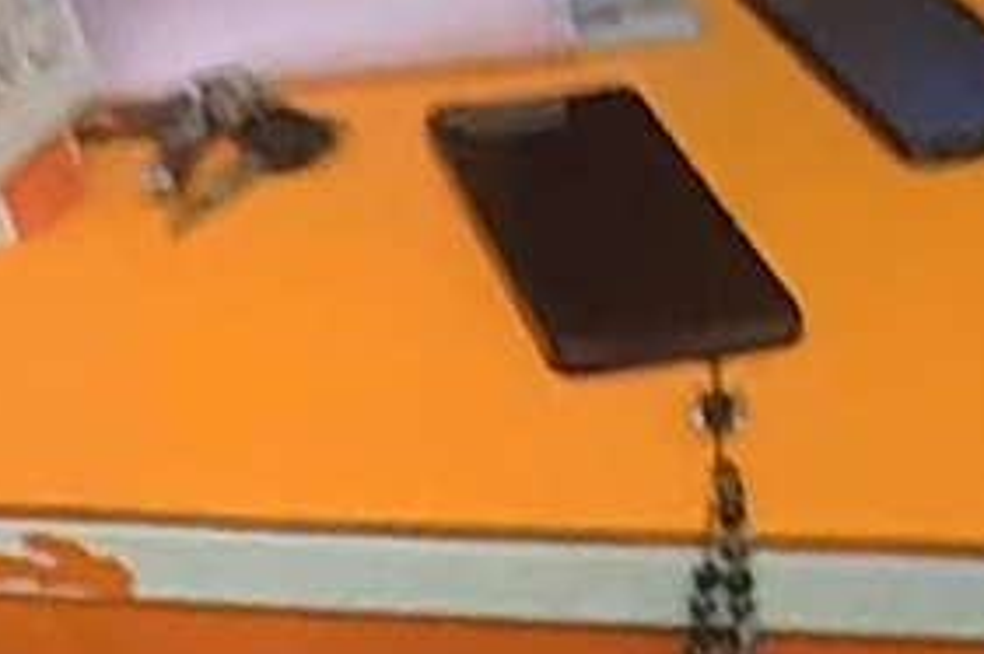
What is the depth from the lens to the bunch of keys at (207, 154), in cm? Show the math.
Edge pixels: (75, 127), (340, 139)
Actual size across the view ~ 9.0 cm
Apparent size = sqrt((340 - 75)**2 + (139 - 127)**2) = 265 px
Focal length ~ 2210 px
Distance = focal length * actual size / apparent size = 2210 * 9.0 / 265 = 75.1 cm
